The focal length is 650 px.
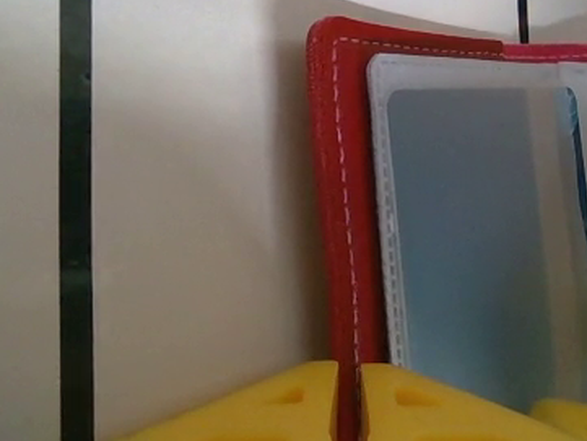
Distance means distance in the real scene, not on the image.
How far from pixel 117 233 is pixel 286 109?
0.03 m

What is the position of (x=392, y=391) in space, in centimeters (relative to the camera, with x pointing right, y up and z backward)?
(1.3, -2.1, -8.2)

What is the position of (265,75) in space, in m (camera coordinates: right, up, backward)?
(-0.004, 0.022, -0.096)

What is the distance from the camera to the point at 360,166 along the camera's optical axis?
9.6 cm

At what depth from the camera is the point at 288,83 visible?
9.8 centimetres

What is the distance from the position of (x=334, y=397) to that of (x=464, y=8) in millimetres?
83

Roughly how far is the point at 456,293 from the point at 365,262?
20 mm

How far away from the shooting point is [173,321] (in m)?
0.09

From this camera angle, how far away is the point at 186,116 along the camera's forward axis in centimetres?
8.8

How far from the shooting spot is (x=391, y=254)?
9.9 cm

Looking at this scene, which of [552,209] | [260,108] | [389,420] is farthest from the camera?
[552,209]

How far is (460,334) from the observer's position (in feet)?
0.35

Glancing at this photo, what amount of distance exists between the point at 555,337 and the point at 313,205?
0.192 ft

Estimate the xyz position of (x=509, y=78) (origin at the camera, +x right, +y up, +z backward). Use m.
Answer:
(0.041, 0.027, -0.117)

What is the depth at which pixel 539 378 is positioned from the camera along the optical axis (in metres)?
0.12

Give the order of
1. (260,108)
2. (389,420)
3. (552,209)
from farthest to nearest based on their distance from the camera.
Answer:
(552,209)
(260,108)
(389,420)

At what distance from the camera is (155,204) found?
0.09m

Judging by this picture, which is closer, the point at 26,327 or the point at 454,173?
the point at 26,327

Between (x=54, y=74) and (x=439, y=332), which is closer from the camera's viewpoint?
(x=54, y=74)

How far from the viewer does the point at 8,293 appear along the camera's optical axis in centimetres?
7.5

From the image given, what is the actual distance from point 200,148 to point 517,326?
0.220 ft

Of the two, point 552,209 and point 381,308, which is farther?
point 552,209
